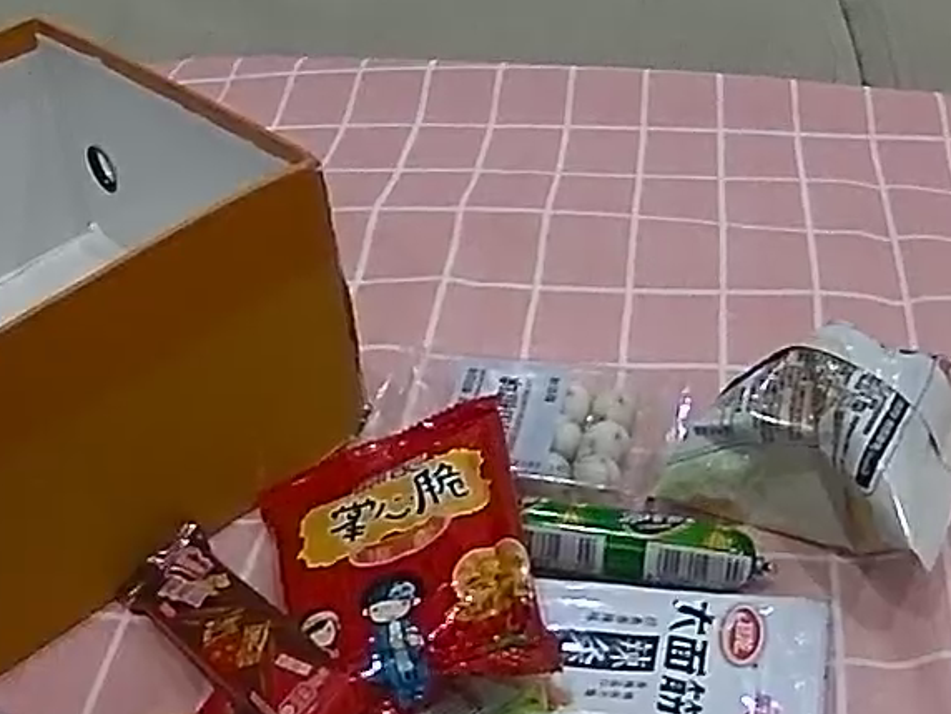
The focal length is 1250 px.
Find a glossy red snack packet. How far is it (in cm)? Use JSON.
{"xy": [403, 545], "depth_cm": 37.3}
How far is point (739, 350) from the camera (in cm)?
47.2
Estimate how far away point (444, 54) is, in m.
0.688
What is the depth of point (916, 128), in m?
0.577
